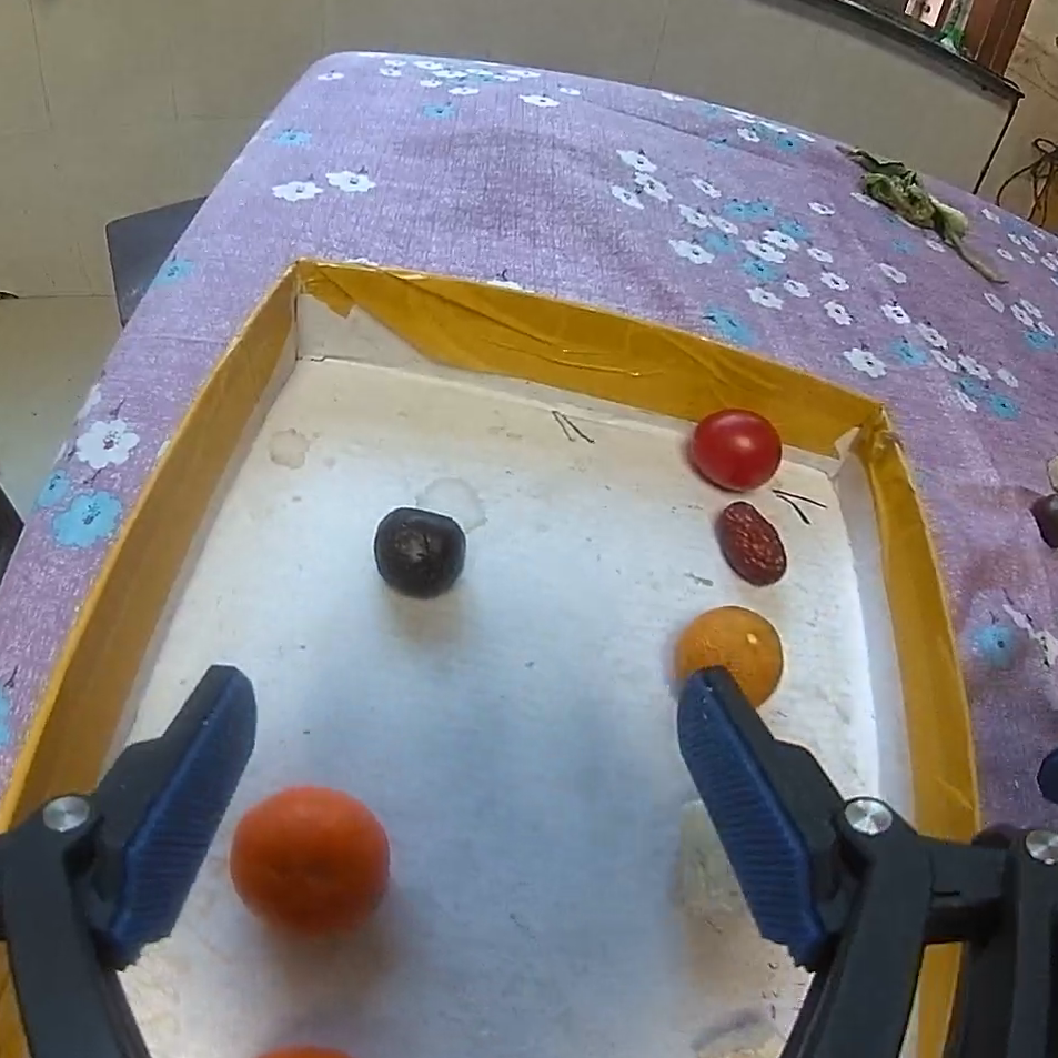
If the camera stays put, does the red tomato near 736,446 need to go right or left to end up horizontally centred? left
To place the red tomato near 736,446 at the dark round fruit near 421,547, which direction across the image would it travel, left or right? left
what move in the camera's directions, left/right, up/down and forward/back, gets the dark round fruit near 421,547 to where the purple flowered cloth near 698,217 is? right: 152 mm, up: 179 mm, forward: 181 mm
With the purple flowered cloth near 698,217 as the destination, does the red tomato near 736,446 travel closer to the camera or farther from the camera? farther
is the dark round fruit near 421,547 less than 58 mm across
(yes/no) yes
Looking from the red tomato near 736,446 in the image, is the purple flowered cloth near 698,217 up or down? up
